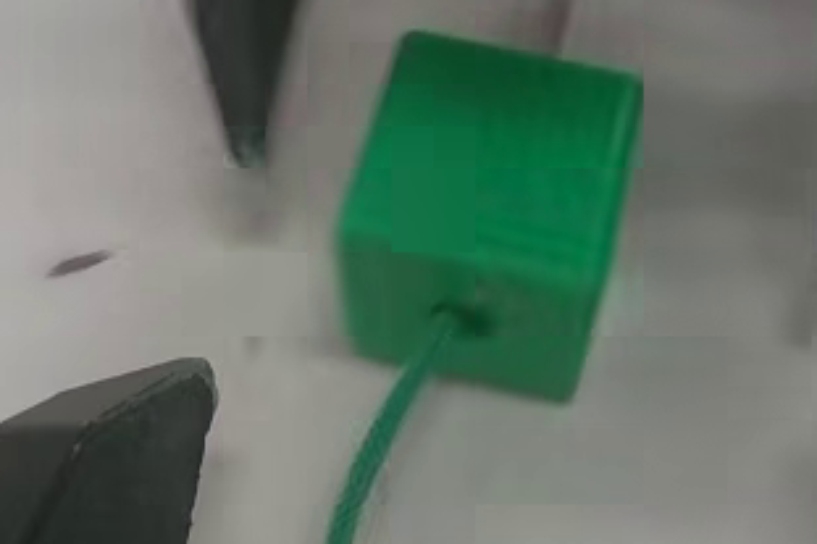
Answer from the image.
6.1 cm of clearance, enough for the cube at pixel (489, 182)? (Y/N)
Y
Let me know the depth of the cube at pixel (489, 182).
0.109 m
